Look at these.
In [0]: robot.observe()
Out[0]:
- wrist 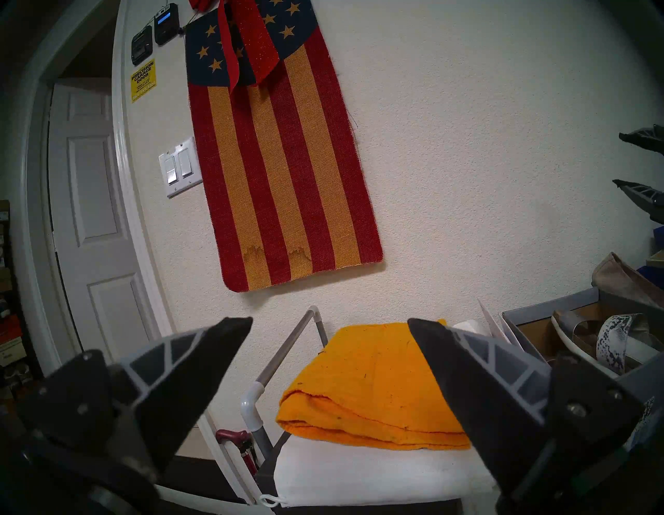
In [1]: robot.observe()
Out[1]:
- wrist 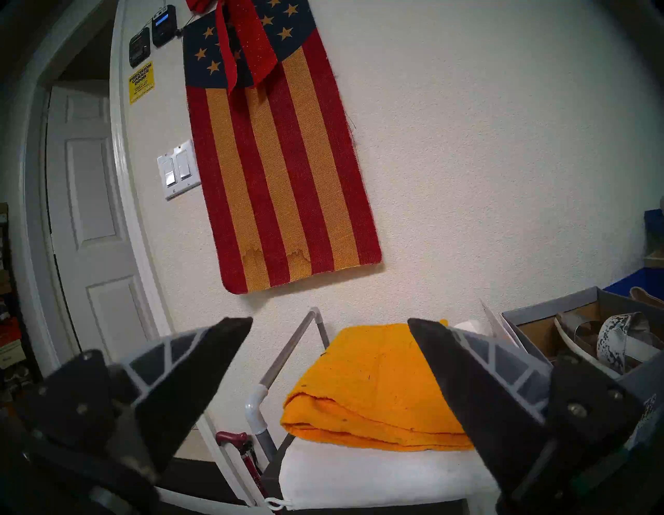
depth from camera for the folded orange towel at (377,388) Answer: 22.7 cm
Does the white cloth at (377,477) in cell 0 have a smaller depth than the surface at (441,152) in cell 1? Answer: yep
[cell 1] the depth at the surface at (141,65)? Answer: 56.8 cm
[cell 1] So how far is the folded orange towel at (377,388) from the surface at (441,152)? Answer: 42.1 cm
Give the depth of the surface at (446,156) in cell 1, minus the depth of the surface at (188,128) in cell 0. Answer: -10.2 cm
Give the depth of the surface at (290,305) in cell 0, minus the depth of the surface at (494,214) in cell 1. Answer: 9.8 cm
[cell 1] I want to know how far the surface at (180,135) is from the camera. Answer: 55.7 cm
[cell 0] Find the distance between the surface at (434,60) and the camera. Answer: 43.2 cm
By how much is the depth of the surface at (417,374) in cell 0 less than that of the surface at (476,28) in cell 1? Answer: 16.8 cm
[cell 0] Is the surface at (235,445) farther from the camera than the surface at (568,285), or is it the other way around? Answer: the surface at (235,445)
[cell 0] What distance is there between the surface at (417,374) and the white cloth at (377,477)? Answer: 10.3 cm
